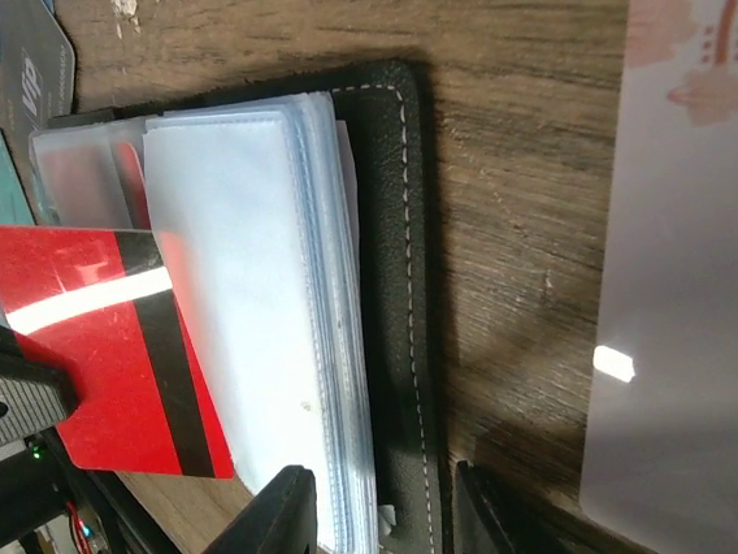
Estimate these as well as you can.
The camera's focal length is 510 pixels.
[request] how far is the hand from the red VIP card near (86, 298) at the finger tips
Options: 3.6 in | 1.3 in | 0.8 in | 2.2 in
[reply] 3.6 in
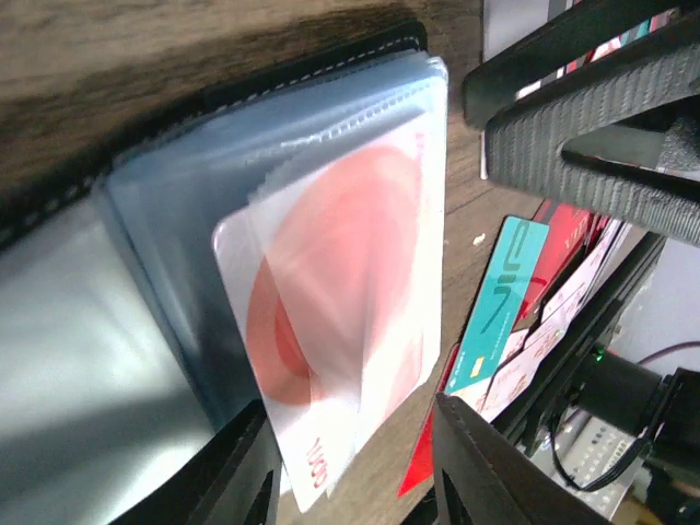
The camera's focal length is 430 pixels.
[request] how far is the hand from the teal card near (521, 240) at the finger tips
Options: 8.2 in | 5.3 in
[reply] 5.3 in
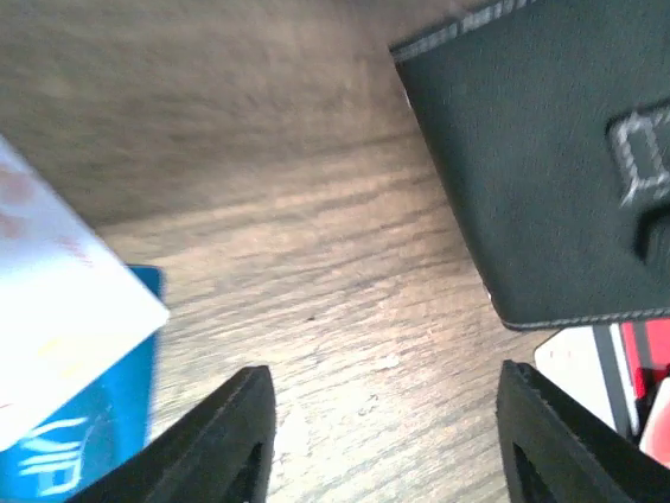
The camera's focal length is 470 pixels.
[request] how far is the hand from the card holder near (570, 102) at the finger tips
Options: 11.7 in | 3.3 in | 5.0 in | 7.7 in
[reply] 3.3 in
